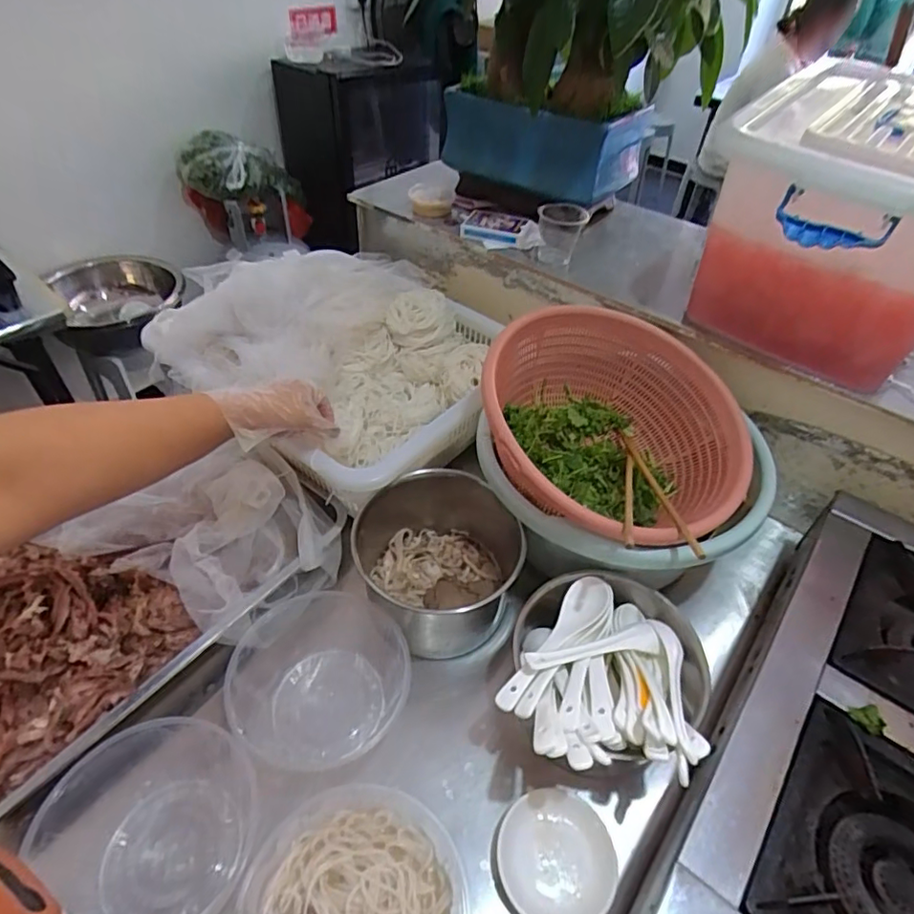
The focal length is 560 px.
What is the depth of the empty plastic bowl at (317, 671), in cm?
54.8
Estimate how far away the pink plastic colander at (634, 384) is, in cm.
62.2
